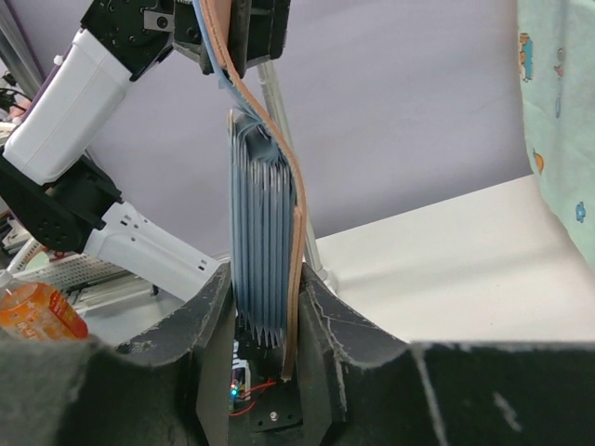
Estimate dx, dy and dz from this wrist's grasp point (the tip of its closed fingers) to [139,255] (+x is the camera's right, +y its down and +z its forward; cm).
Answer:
(-16.7, 2.0, 29.5)

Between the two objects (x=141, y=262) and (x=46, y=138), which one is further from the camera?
(x=141, y=262)

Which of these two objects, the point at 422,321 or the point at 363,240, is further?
the point at 363,240

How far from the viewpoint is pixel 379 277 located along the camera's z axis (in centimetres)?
67.1

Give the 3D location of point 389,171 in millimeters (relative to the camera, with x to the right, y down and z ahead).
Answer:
(172, -98, 776)

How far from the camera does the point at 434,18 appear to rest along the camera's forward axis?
635 millimetres

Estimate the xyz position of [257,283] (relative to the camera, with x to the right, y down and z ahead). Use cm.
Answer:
(-1.3, 1.9, 12.3)

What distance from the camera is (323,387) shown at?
68 millimetres

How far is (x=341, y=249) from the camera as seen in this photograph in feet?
2.482

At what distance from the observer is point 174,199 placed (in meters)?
0.779

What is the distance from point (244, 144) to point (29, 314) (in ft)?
2.344

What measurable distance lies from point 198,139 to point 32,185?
0.360 meters

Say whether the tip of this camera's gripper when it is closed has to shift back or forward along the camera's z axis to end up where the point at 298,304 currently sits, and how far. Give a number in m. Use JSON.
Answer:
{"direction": "back", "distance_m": 0.035}

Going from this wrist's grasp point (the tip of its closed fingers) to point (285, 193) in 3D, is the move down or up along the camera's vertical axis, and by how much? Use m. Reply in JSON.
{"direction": "up", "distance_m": 0.026}

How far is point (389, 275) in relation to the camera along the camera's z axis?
26.40 inches

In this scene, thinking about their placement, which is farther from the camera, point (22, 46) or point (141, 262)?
point (22, 46)

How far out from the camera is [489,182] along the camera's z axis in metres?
0.807

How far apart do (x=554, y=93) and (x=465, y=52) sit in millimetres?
195

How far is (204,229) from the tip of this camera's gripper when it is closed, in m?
0.698

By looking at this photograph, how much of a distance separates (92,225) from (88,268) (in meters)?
0.517

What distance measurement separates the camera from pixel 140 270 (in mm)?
455

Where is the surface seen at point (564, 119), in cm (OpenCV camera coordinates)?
(31.6, -12.3, 49.6)

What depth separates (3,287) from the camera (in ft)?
2.241

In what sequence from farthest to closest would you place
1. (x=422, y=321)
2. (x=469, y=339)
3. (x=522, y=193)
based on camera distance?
(x=522, y=193)
(x=422, y=321)
(x=469, y=339)

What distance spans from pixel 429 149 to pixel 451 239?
17.6cm

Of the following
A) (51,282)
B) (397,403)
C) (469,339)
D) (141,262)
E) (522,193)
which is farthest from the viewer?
(51,282)

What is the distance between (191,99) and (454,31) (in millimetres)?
439
